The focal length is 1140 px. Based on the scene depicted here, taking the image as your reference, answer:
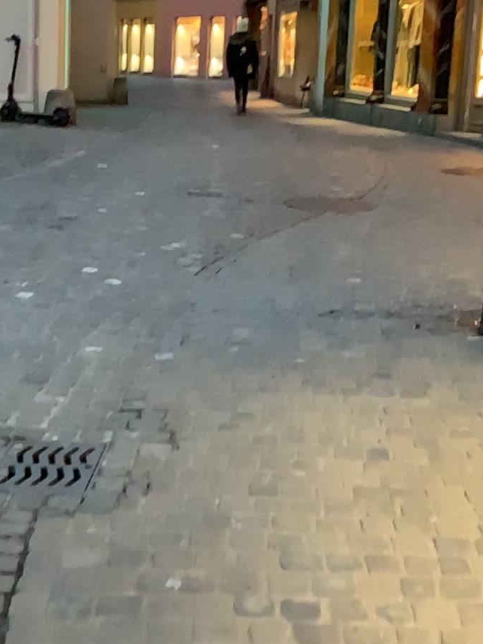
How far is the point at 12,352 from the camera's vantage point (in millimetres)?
4304

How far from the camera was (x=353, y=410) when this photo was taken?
3.77 m

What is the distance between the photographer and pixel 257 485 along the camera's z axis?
317 cm

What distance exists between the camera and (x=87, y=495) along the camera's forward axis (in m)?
3.09

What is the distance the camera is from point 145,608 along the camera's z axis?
2.52 metres

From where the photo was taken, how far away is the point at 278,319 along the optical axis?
4.82 meters

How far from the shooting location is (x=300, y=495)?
311cm

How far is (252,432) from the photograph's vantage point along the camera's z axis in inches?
141
